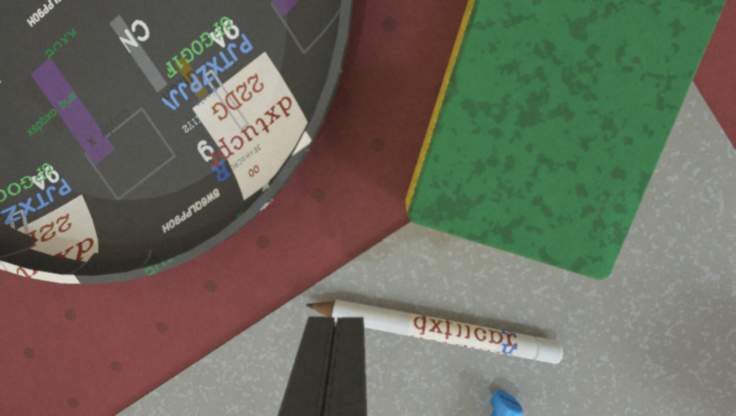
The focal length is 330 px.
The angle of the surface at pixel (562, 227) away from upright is 90 degrees.
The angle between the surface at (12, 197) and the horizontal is 27 degrees.
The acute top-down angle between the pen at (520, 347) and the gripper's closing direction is 9 degrees.
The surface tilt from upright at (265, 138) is 69 degrees.
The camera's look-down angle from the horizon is 81 degrees.
